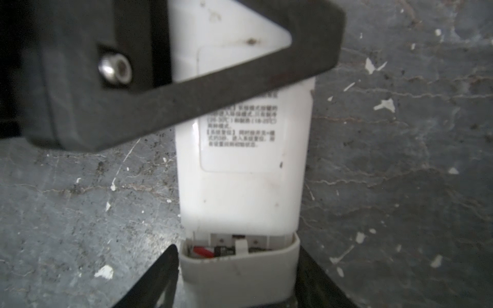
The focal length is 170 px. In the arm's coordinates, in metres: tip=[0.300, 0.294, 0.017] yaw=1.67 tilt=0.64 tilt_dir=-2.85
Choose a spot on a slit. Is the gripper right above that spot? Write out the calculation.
Slit: at (226, 244)
Going straight down, the gripper lands at: (234, 252)
Error right in the image ≈ -0.001 m
Error up in the image ≈ 0.010 m
Image right, in the arm's axes = (cos(yaw), sin(yaw)) = (cos(1.67), sin(1.67)) = (-0.099, 0.995)
Image up, in the arm's axes = (-sin(yaw), cos(yaw)) = (-0.995, -0.099)
Move = error right · image right + error up · image up = -0.001 · (-0.099, 0.995) + 0.010 · (-0.995, -0.099) = (-0.010, -0.002) m
Target = tip + move = (0.300, 0.294) + (-0.010, -0.002) = (0.290, 0.292) m
Distance to move = √((-0.010)² + (-0.002)²) = 0.010 m
Lined up (within 0.02 m)? 0.010 < 0.02, so yes
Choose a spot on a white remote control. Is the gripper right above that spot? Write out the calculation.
White remote control: at (243, 164)
Going straight down, the gripper lands at: (234, 252)
Error right in the image ≈ 0.008 m
Error up in the image ≈ 0.042 m
Image right, in the arm's axes = (cos(yaw), sin(yaw)) = (cos(1.67), sin(1.67)) = (-0.099, 0.995)
Image up, in the arm's axes = (-sin(yaw), cos(yaw)) = (-0.995, -0.099)
Move = error right · image right + error up · image up = 0.008 · (-0.099, 0.995) + 0.042 · (-0.995, -0.099) = (-0.043, 0.004) m
Target = tip + move = (0.300, 0.294) + (-0.043, 0.004) = (0.257, 0.298) m
Distance to move = √((-0.043)² + 0.004²) = 0.043 m
Lined up (within 0.02 m)? 0.043 ≥ 0.02, so no
